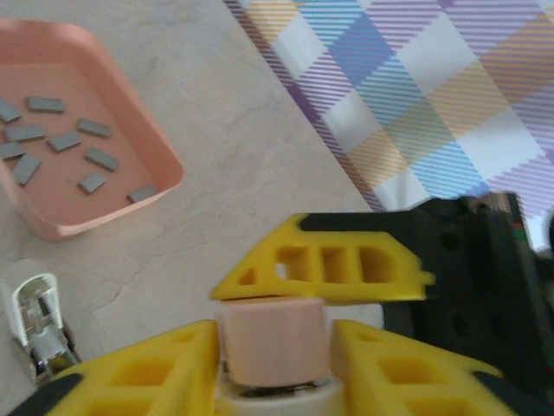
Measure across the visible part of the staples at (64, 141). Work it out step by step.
Physical span: about 2.5 cm
Opposite edges: (50, 146), (79, 137)
Span in pixels = sqrt((79 - 50)^2 + (146 - 137)^2) = 30 px
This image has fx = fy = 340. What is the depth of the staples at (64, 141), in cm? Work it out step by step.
Depth = focal length * physical span / span in pixels = 340 * 2.5 / 30 = 28.3 cm
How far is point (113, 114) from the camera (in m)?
0.339
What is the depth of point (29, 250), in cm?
24.8
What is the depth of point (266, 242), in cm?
10.3
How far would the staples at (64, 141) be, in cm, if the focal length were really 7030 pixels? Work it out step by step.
Depth = focal length * physical span / span in pixels = 7030 * 2.5 / 30 = 585.8 cm
